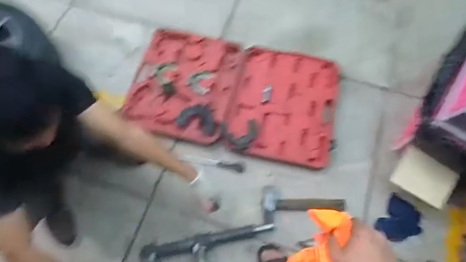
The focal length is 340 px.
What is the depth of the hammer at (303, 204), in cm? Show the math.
Edge pixels: (263, 212), (345, 200)
Actual size parallel to the image plane ≈ 31.9 cm
Apparent size = √((345 - 263)² + (212 - 200)²) = 83 px
Distance = focal length · actual size / apparent size = 340 · 31.9 / 83 = 130.7 cm
